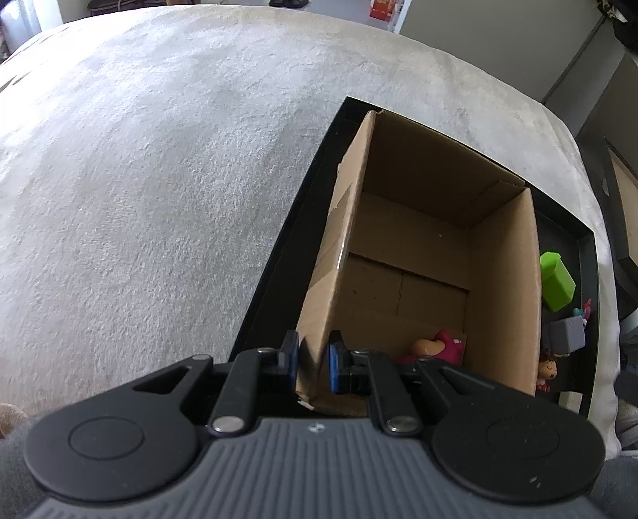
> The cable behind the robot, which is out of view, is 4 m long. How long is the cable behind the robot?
4 m long
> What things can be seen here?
There is a gripper, an open box, a black tray, a green block, a grey block, small doll-like toys and a pale cloth.
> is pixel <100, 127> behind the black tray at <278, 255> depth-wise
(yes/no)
yes
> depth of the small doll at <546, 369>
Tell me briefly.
It's 218 mm away.
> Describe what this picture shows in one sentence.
A black gripper reaches over a pale, soft-covered surface where an open box sits in a black tray with some small toys and blocks.
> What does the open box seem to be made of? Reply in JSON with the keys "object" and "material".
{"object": "open box", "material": "cardboard"}
